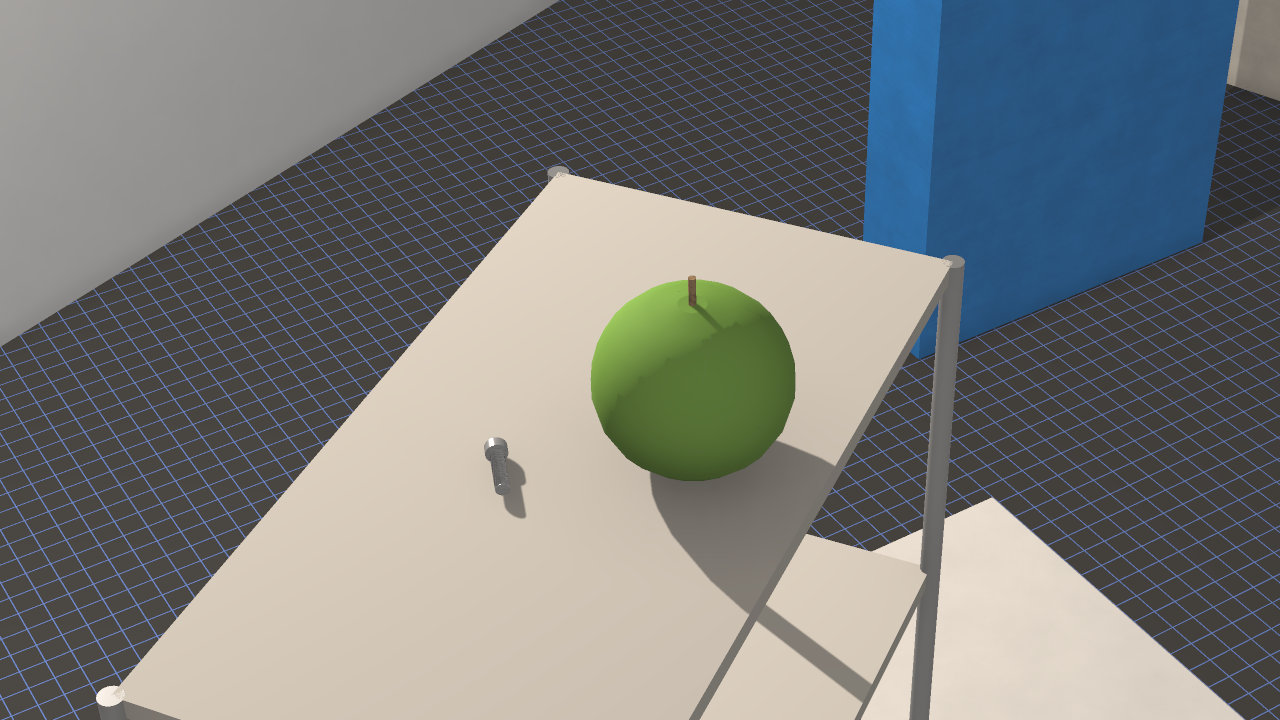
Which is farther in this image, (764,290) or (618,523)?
(764,290)

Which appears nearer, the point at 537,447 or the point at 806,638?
the point at 537,447

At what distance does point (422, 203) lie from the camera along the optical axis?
11.690 ft

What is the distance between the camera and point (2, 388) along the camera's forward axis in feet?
10.549

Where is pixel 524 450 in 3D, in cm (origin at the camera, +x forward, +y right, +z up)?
(76.2, -3.8, -3.0)

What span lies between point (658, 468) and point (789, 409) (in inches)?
1.81

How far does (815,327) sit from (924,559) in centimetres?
15.8

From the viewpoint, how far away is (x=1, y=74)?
122.39 inches

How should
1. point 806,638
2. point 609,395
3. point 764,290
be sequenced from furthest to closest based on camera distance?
point 806,638, point 764,290, point 609,395

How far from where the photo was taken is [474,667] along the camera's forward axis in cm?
68.3

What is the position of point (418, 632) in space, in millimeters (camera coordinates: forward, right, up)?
(695, -67, -83)

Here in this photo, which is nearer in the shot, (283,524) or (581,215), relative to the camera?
(283,524)

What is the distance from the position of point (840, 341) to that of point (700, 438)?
11.1 cm

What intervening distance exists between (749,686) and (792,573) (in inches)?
2.61

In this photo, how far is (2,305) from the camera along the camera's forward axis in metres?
3.266

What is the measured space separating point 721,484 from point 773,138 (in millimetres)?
2977

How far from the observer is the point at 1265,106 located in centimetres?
373.4

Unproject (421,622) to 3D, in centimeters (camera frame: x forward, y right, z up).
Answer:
(69.8, -6.7, -8.0)

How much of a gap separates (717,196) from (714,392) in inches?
112.82

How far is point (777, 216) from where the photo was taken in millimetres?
3513

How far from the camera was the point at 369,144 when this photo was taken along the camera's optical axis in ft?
12.148

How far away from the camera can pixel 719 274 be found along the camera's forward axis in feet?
2.754

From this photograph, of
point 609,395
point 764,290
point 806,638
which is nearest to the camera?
point 609,395
